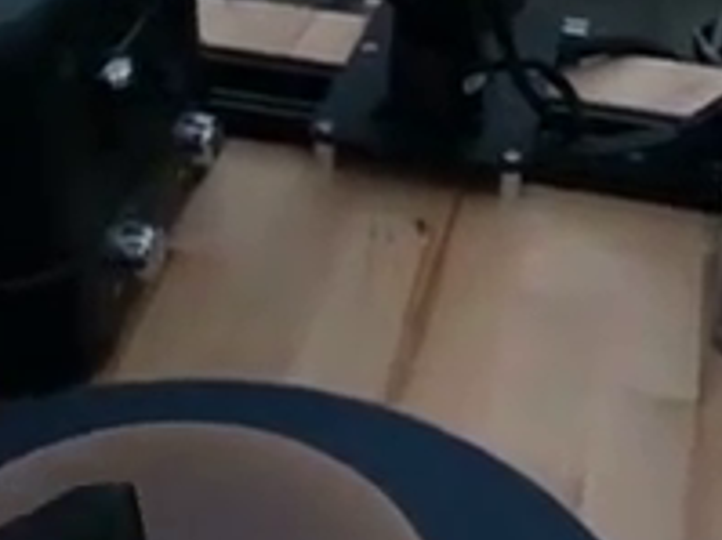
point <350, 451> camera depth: 49cm
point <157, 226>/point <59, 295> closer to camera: point <59, 295>
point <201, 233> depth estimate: 62cm
